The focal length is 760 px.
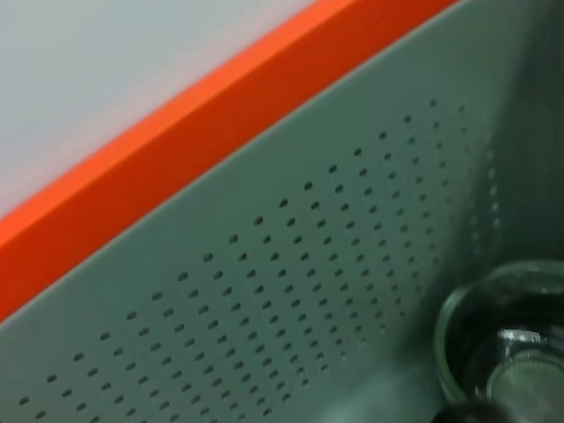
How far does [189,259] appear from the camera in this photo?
23.3cm

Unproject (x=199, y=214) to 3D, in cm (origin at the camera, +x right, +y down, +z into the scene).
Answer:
(-2.4, 0.1, 22.5)

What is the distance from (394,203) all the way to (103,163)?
11.8cm

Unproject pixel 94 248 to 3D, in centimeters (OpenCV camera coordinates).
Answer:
(-5.2, 1.0, 20.8)

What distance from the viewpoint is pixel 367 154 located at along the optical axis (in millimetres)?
253

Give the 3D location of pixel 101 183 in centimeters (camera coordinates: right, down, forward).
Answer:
(-4.8, -0.7, 19.9)

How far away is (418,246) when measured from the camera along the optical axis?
0.997 ft

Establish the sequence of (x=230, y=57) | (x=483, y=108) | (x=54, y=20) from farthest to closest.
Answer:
(x=483, y=108) → (x=230, y=57) → (x=54, y=20)

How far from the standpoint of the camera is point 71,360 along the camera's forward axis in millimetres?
225

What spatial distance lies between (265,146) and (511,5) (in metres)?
0.092

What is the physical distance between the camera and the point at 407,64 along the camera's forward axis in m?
0.239

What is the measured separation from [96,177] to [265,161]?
5.4 cm

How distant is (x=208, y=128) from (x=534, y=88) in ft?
0.425

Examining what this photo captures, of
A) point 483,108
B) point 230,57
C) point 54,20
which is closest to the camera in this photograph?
point 54,20

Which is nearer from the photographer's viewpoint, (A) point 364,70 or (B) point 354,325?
(A) point 364,70

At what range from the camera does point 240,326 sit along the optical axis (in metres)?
0.271

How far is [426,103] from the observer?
255 mm

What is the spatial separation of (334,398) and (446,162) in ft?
0.411

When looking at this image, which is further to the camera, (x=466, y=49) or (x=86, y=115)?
(x=466, y=49)

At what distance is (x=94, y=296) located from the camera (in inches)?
8.53

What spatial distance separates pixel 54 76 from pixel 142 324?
0.086 meters

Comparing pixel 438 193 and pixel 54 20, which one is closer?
pixel 54 20

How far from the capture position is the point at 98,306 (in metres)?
0.220
